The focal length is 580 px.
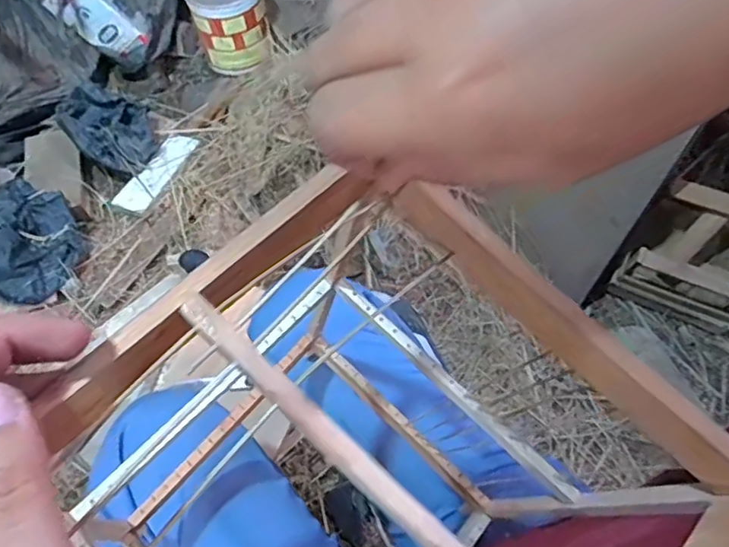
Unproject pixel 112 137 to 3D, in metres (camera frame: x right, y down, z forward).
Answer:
(-0.553, -0.297, 1.251)

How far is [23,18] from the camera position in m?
1.318

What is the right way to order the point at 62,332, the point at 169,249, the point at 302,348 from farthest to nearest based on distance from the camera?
the point at 169,249 → the point at 302,348 → the point at 62,332

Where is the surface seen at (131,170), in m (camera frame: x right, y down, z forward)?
(-0.507, -0.224, 1.241)

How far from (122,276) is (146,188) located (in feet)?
0.658

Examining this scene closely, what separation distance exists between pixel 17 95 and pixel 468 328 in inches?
44.36

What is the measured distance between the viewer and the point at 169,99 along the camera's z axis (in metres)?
1.428

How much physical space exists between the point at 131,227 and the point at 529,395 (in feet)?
2.841

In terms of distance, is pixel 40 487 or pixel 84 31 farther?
pixel 84 31

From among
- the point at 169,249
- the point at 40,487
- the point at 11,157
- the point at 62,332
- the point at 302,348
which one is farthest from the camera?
the point at 11,157

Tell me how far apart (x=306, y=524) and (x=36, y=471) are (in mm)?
443

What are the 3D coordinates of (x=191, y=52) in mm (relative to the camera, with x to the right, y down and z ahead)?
(-439, -561, 1464)

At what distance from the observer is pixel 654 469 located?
97.6 centimetres

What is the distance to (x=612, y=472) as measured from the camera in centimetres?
96.9

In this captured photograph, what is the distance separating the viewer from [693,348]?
3.608 ft

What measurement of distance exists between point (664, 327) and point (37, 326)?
1.164m

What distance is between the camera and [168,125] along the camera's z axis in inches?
51.83

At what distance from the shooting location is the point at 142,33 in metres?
1.350

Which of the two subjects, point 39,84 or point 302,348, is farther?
point 39,84

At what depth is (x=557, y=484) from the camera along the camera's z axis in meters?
0.351

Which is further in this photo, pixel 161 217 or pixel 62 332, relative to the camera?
pixel 161 217

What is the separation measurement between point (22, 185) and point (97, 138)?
19.1 cm

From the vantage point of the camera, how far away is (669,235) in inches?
43.78
